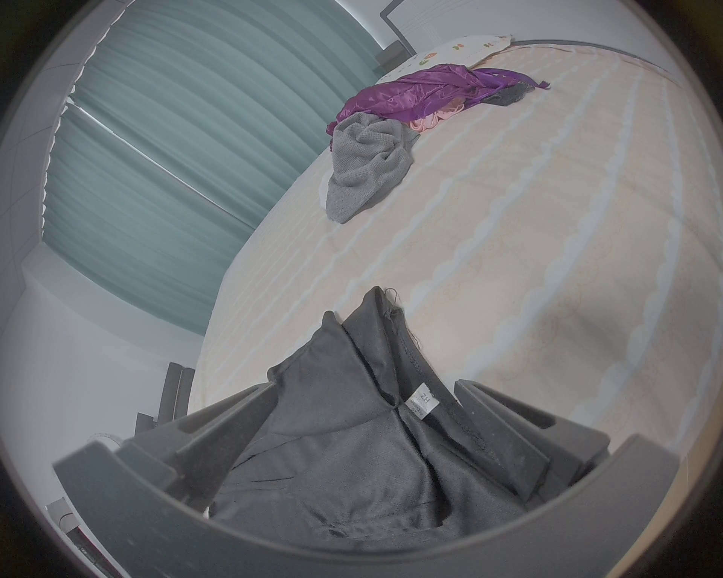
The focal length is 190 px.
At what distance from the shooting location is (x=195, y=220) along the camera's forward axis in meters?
1.246

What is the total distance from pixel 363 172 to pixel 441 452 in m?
0.336

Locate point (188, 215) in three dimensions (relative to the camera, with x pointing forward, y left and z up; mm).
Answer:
(1205, 1411, 598)

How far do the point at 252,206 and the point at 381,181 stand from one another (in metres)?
1.479

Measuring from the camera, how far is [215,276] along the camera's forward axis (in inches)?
63.43

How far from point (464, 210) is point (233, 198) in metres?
1.657

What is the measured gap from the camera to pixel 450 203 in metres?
0.200

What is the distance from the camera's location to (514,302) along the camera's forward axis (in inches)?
4.76

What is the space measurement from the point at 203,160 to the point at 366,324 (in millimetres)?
1722

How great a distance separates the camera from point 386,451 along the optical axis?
0.394 ft

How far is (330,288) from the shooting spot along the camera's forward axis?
278 mm

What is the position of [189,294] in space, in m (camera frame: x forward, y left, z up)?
(1.659, 1.824, -0.061)

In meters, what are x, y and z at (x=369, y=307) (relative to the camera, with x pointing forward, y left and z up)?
(0.193, -0.008, -0.018)

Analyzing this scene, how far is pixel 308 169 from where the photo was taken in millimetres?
959

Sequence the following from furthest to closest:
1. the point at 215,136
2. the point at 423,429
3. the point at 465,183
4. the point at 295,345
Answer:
1. the point at 215,136
2. the point at 295,345
3. the point at 465,183
4. the point at 423,429

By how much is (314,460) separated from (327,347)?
121mm

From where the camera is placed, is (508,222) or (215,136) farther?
(215,136)

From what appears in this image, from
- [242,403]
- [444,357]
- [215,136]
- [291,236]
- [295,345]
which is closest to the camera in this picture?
[242,403]

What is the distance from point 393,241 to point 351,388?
0.567ft

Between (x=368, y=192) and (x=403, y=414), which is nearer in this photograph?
(x=403, y=414)

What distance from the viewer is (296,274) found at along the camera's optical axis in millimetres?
376

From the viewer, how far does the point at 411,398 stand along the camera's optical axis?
0.443 feet

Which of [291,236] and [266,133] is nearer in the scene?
[291,236]
